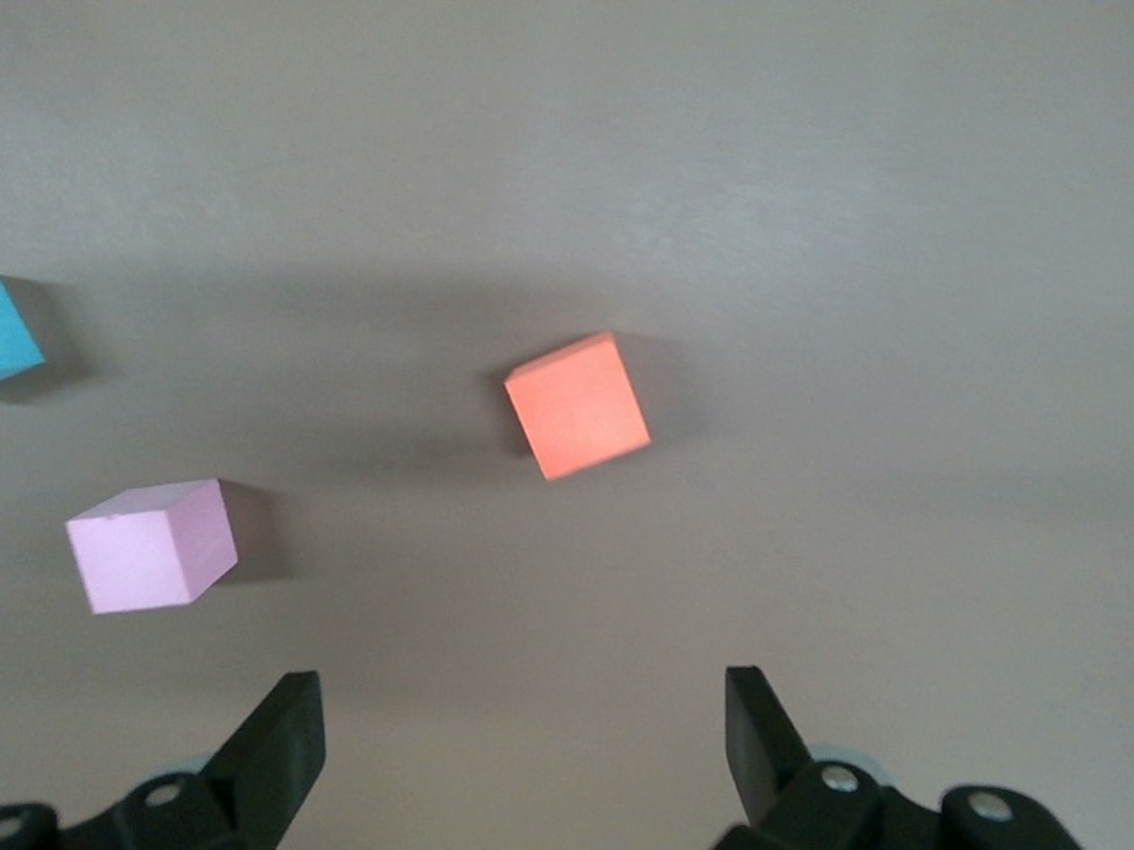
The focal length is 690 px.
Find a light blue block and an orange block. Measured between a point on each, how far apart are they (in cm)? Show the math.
Light blue block: pixel (22, 353), depth: about 41.6 cm
Orange block: pixel (573, 397), depth: about 37.3 cm
Offset across the image: about 33.9 cm
Depth offset = 41.6 - 37.3 = 4.3 cm
Total distance = sqrt(offset across the image^2 + depth offset^2) = sqrt(33.9^2 + 4.3^2) = 34.2 cm
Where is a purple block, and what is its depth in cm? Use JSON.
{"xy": [151, 548], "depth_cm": 39.5}
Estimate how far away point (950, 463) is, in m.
0.431
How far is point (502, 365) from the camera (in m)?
0.425
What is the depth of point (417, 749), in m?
0.493
